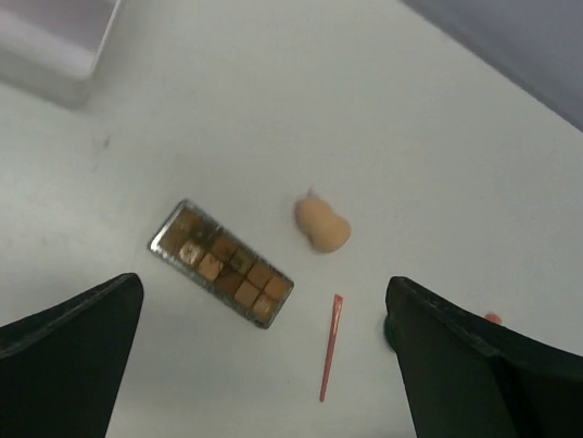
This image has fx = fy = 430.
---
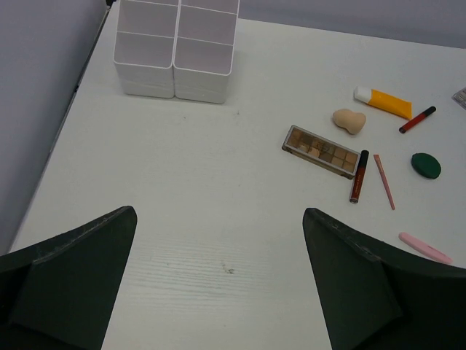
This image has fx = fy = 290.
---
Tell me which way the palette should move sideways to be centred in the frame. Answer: Left.
